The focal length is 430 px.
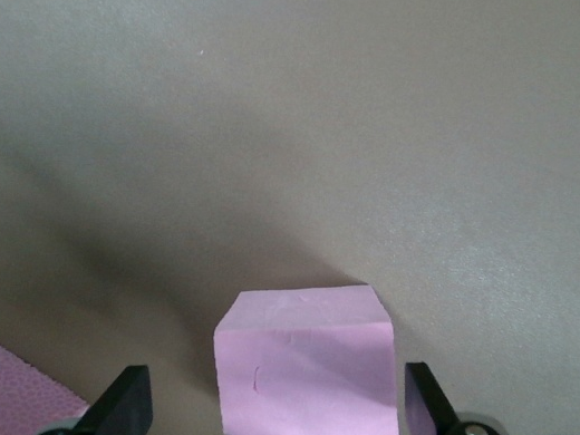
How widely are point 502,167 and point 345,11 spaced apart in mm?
103

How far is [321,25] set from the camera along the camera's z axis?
19.7cm

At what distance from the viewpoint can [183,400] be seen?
210 millimetres

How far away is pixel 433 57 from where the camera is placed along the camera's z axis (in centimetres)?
19.6

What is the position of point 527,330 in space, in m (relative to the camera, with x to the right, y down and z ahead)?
(0.114, 0.054, 0.202)

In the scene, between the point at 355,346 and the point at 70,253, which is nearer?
the point at 355,346

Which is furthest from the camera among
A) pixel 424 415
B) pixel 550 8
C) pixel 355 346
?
pixel 550 8

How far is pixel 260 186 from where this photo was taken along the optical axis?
0.203 meters

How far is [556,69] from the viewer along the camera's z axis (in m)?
0.194

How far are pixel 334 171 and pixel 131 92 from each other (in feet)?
0.333

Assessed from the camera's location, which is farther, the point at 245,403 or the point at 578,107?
the point at 578,107

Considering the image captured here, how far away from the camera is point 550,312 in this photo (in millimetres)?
201

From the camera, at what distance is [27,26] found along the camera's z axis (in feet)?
0.663

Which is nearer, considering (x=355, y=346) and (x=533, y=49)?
(x=355, y=346)

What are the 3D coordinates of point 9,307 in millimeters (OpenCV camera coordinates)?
(-133, 42, 208)

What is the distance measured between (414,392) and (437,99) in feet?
0.425

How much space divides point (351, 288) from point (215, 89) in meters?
0.112

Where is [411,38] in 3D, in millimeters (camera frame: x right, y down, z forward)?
(56, -83, 196)

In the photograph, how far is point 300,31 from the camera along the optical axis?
19.7 cm

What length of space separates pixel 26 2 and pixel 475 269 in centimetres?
24.4

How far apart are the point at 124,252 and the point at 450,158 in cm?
15.9

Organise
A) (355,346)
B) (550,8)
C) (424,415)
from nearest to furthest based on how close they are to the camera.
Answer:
1. (424,415)
2. (355,346)
3. (550,8)

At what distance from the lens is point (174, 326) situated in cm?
20.8
